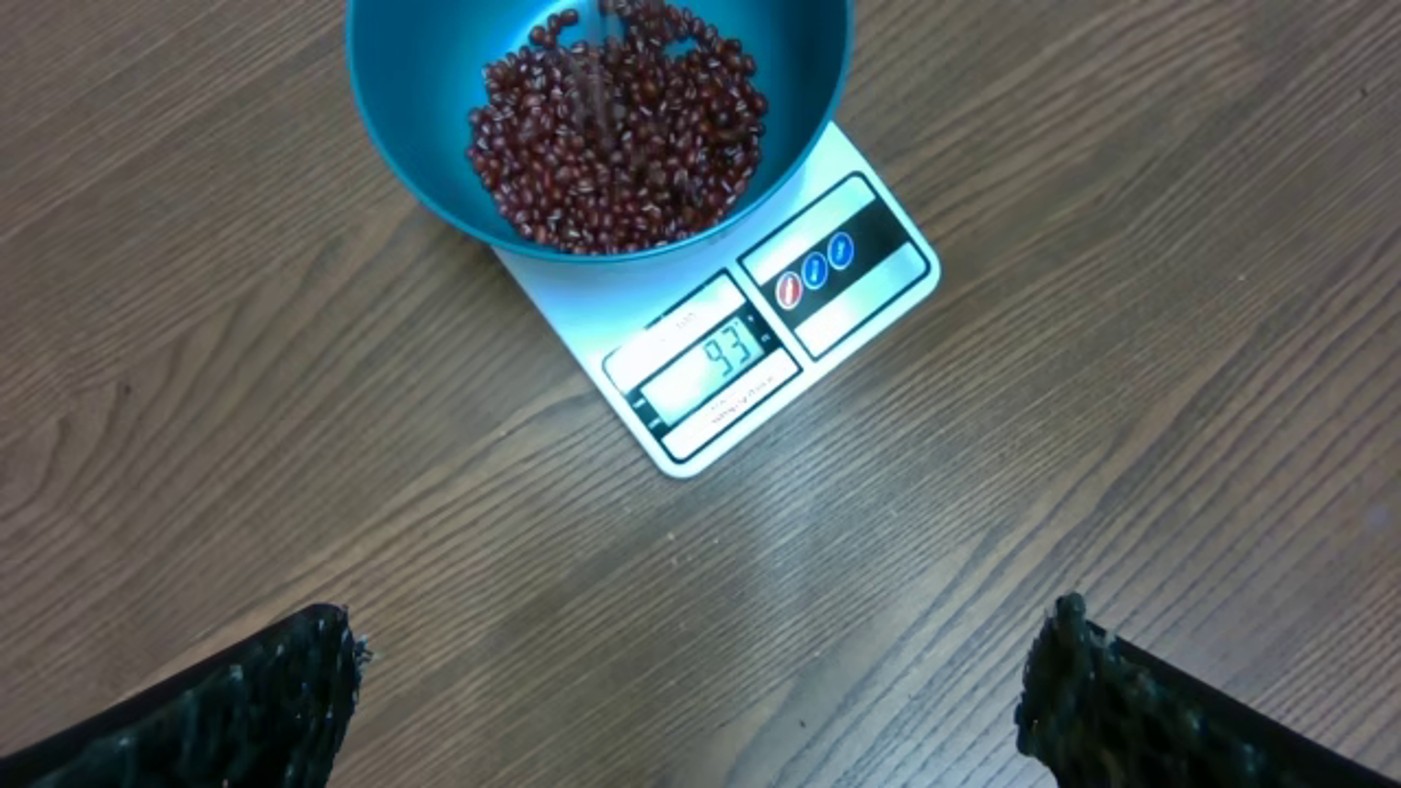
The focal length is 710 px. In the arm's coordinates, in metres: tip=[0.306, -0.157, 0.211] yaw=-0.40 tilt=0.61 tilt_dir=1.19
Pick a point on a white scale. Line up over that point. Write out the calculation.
White scale: pixel (703, 329)
Going straight down, the gripper lands at: (704, 550)
Gap right in the picture ≈ -0.001 m
Gap up in the picture ≈ 0.093 m
Picture right, in the arm's axes = (cos(yaw), sin(yaw)) = (cos(-0.40), sin(-0.40)) = (0.921, -0.389)
Picture up, in the arm's axes = (-sin(yaw), cos(yaw)) = (0.389, 0.921)
Move = gap right * picture right + gap up * picture up = -0.001 * (0.921, -0.389) + 0.093 * (0.389, 0.921) = (0.035, 0.086) m
Goal = tip + move = (0.306, -0.157) + (0.035, 0.086) = (0.341, -0.071) m
Length of the move = sqrt(0.035^2 + 0.086^2) = 0.093 m
Lined up before the move (within 0.02 m)? 0.093 >= 0.02, so no
